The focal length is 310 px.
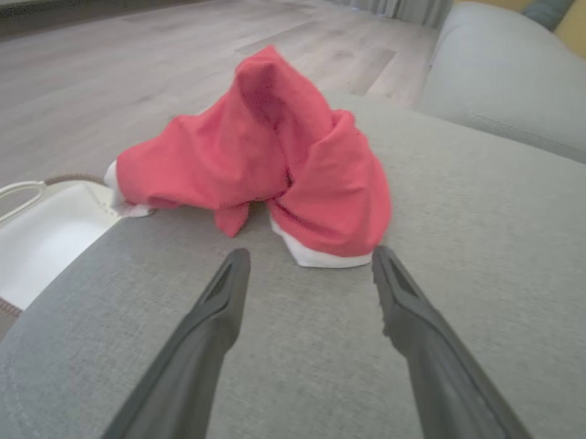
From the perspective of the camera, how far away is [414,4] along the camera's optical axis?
10.111ft

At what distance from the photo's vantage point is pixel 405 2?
10.163 ft

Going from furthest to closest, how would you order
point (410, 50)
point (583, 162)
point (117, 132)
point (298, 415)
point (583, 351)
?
point (410, 50)
point (117, 132)
point (583, 162)
point (583, 351)
point (298, 415)

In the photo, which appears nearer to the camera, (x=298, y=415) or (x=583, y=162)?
(x=298, y=415)

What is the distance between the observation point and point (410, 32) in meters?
2.778

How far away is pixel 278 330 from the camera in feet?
0.543

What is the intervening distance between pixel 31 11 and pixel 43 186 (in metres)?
1.894

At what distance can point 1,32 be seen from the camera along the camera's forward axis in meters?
1.448

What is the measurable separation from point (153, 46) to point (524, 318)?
1.831 meters

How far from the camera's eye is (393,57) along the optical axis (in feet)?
6.697

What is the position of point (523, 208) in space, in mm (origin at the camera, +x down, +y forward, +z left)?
(-9, 253, -197)

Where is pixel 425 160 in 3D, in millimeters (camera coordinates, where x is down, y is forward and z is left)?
(-58, 300, -130)

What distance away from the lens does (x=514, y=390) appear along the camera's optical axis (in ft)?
0.486

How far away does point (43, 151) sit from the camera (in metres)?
0.841

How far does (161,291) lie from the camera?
0.181m

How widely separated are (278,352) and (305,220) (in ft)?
0.241

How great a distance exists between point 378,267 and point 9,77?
1553mm

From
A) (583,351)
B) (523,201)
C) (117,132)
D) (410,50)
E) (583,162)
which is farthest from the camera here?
(410,50)

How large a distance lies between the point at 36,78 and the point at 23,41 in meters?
0.451

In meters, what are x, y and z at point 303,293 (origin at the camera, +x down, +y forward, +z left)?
(0.043, 0.181, -0.006)

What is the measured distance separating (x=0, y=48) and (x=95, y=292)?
1.769m

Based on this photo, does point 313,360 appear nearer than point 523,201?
Yes

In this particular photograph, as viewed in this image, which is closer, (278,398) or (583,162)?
(278,398)
